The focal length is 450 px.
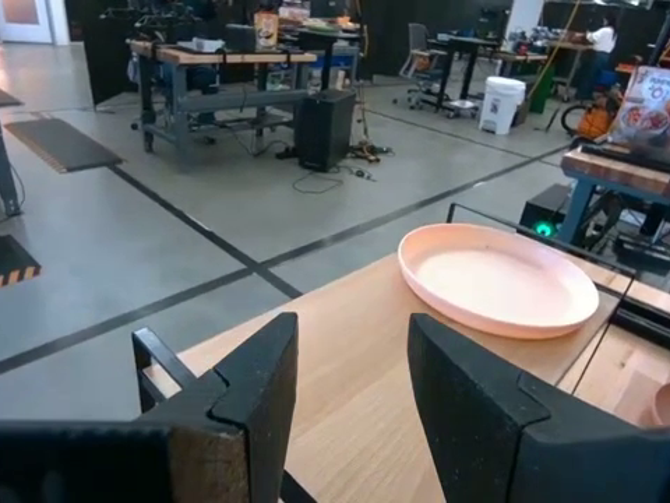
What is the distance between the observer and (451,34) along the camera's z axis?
5932 millimetres

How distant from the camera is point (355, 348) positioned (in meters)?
0.345

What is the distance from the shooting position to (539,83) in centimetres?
583.8

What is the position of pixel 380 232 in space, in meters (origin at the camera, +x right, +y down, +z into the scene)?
(0.282, -0.118, 2.878)

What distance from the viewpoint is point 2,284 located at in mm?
1970

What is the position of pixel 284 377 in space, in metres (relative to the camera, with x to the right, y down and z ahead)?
(-0.009, 0.022, 0.080)

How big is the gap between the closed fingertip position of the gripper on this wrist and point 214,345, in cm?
24.5

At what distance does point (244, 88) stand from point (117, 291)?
2221mm

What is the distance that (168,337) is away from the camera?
1802mm

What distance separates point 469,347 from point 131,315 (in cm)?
203.4

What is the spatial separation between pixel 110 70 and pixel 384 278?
515.4 centimetres

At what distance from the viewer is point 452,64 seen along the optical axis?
20.575ft

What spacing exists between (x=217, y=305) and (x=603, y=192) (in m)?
1.679

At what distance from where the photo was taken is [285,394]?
0.082 m

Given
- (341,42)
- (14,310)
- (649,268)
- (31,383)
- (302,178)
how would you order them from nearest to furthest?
(31,383) → (14,310) → (649,268) → (302,178) → (341,42)

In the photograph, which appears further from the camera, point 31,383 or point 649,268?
point 649,268

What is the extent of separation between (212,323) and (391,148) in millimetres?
3199

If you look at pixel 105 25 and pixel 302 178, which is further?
pixel 105 25

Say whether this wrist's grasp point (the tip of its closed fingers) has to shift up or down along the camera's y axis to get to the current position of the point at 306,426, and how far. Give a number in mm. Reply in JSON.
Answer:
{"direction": "down", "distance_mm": 88}

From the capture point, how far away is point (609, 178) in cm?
158.6

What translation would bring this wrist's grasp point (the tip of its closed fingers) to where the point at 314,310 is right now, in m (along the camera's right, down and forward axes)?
(-0.024, 0.030, 0.271)

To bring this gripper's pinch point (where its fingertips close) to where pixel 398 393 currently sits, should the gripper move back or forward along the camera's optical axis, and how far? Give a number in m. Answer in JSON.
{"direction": "forward", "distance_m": 0.200}

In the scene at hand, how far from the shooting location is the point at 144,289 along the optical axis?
2.058m

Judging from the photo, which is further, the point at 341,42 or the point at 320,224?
the point at 341,42

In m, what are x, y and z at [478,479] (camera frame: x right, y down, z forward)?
(0.023, 0.036, 0.072)

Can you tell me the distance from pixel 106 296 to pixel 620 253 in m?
2.332

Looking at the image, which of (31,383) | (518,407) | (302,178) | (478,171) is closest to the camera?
(518,407)
